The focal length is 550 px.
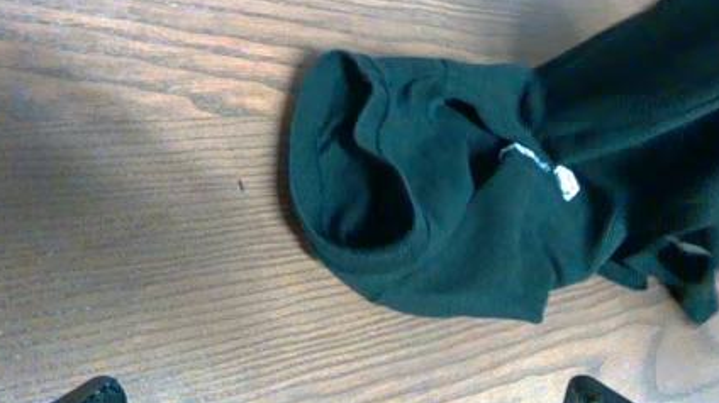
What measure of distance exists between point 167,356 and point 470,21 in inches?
12.75

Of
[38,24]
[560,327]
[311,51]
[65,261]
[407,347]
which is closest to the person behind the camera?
[65,261]

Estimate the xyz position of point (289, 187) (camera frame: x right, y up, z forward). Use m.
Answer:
(-0.036, 0.007, 0.278)

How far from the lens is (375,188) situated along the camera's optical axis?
291 millimetres

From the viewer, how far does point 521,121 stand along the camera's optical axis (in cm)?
35.6

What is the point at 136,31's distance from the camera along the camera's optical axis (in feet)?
0.852

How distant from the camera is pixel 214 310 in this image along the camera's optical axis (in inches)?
9.29

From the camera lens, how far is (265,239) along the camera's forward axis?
0.261 m

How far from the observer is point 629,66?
12.94 inches

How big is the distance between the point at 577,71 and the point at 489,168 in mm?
91

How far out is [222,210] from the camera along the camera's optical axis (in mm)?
254

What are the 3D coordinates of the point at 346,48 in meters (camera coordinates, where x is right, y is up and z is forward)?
(-0.008, 0.093, 0.336)

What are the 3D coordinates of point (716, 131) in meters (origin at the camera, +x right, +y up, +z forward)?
(0.212, 0.042, 0.335)

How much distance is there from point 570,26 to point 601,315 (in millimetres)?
264

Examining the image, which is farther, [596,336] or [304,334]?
[596,336]

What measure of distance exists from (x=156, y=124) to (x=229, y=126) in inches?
1.42

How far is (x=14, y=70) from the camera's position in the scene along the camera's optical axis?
222mm

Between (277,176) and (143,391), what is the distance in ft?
0.387

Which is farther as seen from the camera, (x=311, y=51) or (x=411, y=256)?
(x=311, y=51)

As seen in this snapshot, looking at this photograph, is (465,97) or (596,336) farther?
(596,336)

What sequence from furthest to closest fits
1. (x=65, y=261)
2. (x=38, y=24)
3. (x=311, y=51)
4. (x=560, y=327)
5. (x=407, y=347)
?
(x=560, y=327), (x=311, y=51), (x=407, y=347), (x=38, y=24), (x=65, y=261)

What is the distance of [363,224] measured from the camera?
283 mm

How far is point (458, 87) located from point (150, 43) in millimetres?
173
